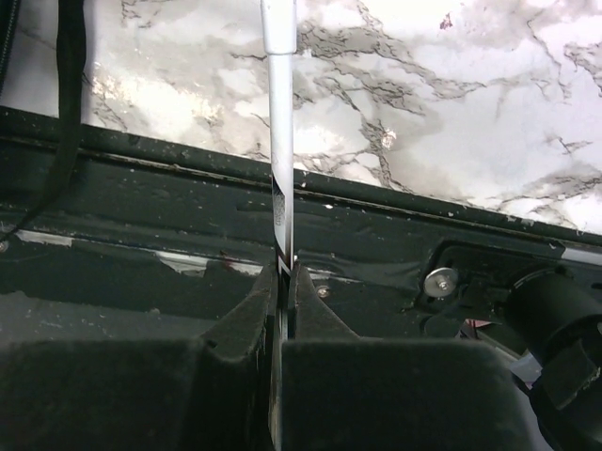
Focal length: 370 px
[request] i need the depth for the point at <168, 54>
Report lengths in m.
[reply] 0.212
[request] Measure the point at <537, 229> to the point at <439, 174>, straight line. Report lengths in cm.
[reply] 10.5
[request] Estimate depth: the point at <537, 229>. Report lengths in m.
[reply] 0.296
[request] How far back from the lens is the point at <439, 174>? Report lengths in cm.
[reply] 26.3
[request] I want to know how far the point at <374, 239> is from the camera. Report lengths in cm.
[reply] 28.6
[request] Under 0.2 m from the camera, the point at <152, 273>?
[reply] no
